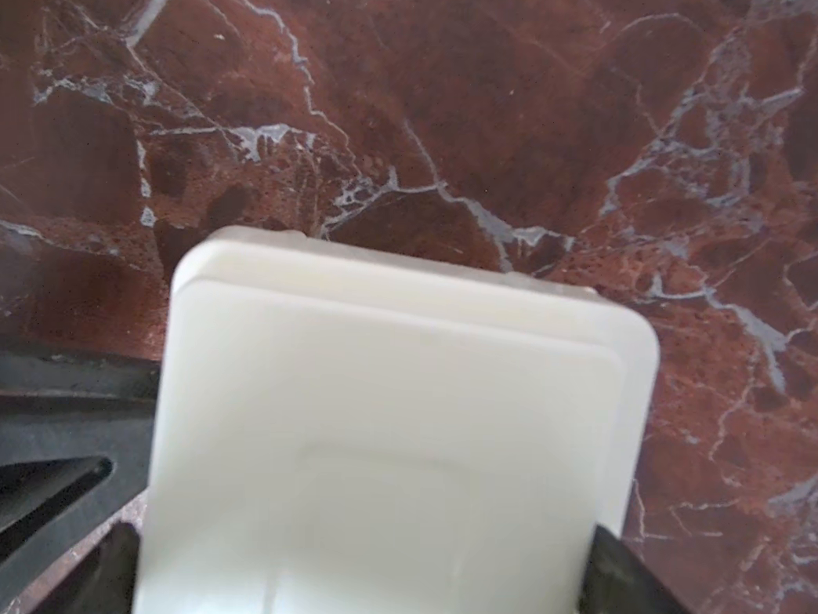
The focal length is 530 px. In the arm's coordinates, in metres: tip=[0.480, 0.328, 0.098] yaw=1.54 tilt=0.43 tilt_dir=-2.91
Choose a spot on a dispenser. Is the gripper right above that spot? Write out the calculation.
Dispenser: pixel (391, 422)
Spot straight below the gripper: (358, 543)
Error right in the picture ≈ 0.005 m
Error up in the picture ≈ 0.024 m
Picture right, in the arm's axes = (cos(yaw), sin(yaw)) = (cos(1.54), sin(1.54)) = (0.031, 1.000)
Picture up, in the arm's axes = (-sin(yaw), cos(yaw)) = (-1.000, 0.031)
Move = error right * picture right + error up * picture up = 0.005 * (0.031, 1.000) + 0.024 * (-1.000, 0.031) = (-0.024, 0.006) m
Goal = tip + move = (0.480, 0.328) + (-0.024, 0.006) = (0.456, 0.334) m
Distance to move = sqrt((-0.024)^2 + 0.006^2) = 0.025 m
Lined up (within 0.02 m)? 0.025 >= 0.02, so no
